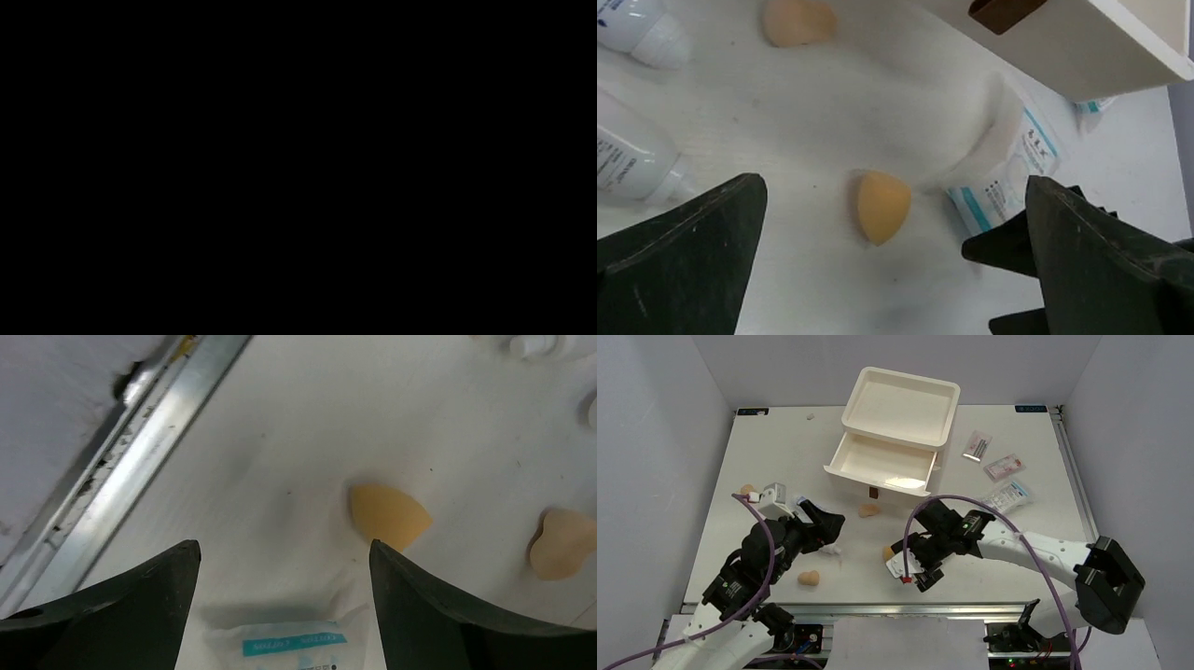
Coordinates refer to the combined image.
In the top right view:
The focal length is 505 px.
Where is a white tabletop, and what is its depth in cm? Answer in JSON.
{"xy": [833, 111], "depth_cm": 39.7}
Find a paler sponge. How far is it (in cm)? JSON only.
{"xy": [796, 21], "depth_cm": 35.4}
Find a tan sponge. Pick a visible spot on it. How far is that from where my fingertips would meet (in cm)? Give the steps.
Where the fingertips would meet: pixel (893, 185), depth ≈ 14.9 cm
Tan sponge: pixel (880, 205), depth ≈ 37.0 cm
Forward = object depth − fingertip depth = 37.0 − 14.9 = 22.1 cm
Right of the fingertips ≈ -1.7 cm
Down from the fingertips ≈ 3.9 cm
Total distance = √(forward² + right² + down²) = √(22.1² + (-1.7)² + 3.9²) = 22.5 cm
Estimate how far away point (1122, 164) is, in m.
0.646
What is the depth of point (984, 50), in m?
0.523
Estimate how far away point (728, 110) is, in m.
0.346
